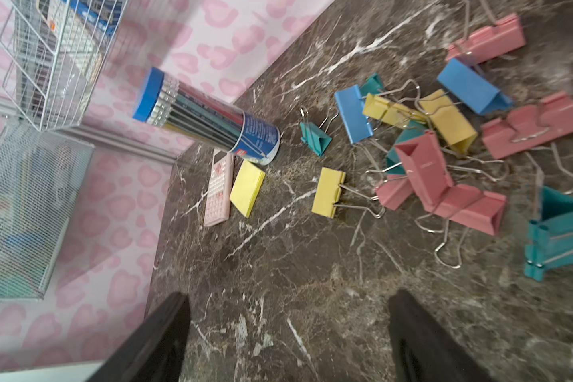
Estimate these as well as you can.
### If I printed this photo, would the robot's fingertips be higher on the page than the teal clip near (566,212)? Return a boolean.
False.

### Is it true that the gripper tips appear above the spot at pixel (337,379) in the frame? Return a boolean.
True.

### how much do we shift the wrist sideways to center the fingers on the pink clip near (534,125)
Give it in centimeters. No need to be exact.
16 cm right, approximately.

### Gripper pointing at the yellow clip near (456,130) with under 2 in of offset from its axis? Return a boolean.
false

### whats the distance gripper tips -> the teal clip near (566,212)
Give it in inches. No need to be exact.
Distance is 6 in.

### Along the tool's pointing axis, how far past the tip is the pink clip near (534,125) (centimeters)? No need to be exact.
11 cm or so.

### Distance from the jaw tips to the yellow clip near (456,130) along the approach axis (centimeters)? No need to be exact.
Approximately 13 cm.

